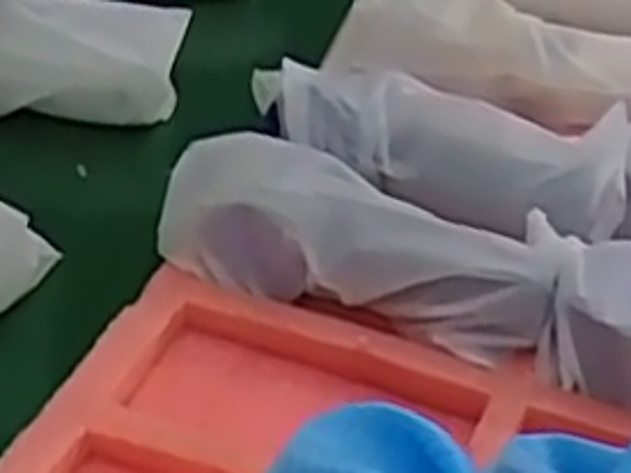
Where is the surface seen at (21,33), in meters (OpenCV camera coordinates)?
(-0.149, -0.103, 0.672)

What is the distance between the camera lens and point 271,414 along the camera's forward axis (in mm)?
524

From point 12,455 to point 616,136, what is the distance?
0.29m

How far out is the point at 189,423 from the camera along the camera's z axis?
0.52 meters

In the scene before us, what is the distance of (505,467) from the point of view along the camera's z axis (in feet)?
1.31

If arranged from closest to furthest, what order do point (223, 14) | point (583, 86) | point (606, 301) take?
point (606, 301) < point (583, 86) < point (223, 14)

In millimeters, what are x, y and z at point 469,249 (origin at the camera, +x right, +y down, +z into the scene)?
(63, 5, 530)

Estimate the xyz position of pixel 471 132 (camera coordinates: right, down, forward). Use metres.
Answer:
(0.070, -0.046, 0.583)

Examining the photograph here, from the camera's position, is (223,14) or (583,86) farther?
(223,14)

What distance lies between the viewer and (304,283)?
554mm

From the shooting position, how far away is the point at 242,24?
0.83m

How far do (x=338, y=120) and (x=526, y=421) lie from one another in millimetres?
165

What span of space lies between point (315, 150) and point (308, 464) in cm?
24.2

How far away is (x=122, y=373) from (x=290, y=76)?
0.16 m

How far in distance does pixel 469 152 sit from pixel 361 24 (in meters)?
0.14

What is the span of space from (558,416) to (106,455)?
0.18 meters

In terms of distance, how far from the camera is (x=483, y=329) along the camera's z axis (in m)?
0.53

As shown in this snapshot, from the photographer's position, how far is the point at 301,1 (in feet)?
2.82

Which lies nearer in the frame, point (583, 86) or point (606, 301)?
point (606, 301)

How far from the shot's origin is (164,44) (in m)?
0.68

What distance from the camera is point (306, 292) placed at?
0.56 meters

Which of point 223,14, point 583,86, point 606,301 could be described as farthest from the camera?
point 223,14
